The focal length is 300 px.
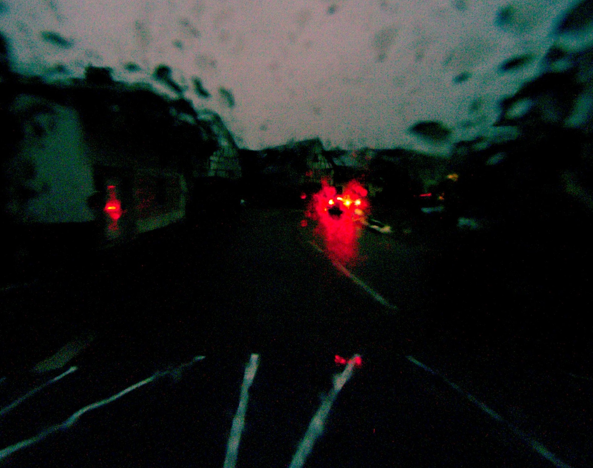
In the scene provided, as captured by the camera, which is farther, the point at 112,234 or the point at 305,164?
the point at 305,164

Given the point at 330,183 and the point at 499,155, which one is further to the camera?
the point at 330,183

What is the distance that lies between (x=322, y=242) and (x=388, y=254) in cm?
263

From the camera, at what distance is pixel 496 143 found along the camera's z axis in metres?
34.4

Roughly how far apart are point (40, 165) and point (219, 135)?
2737 cm

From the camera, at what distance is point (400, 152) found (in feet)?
210

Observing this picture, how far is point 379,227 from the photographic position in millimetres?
15788

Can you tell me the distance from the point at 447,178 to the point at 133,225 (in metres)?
26.3

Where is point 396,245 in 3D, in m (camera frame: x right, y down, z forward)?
(3.27, 0.35, 10.80)

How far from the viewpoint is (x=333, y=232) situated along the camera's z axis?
1454 centimetres

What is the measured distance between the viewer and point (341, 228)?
16.3 m

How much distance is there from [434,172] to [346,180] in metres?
18.5

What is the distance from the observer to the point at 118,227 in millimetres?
9454

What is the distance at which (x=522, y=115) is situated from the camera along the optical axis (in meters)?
25.1

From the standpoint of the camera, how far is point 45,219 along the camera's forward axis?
682 centimetres

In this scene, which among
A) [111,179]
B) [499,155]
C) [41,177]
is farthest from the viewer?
[499,155]

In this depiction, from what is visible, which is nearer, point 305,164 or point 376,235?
point 376,235

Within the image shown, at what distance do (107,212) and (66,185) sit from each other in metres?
1.98

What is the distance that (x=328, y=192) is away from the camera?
41389 mm

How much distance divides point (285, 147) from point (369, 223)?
28606 millimetres

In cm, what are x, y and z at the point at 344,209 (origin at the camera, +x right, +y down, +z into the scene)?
(393, -212, 2653)

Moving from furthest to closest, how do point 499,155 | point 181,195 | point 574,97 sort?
point 499,155
point 574,97
point 181,195

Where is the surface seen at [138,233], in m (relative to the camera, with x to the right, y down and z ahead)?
(-5.79, -0.01, 10.40)
